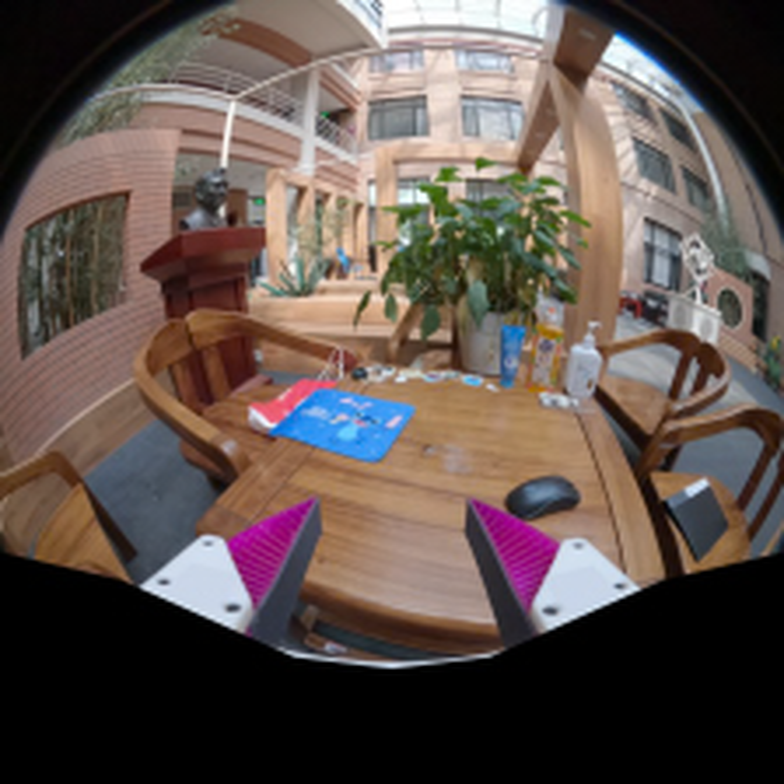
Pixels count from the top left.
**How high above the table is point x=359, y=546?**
Roughly 0.000 m

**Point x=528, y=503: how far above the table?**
Roughly 0.023 m

